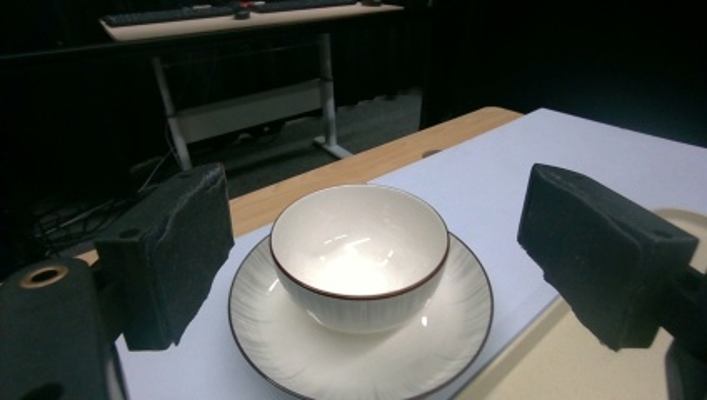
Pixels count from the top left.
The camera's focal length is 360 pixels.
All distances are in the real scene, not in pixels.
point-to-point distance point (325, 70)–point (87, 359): 179.6 centimetres
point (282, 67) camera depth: 186.7 centimetres
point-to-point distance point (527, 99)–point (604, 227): 114.0 centimetres
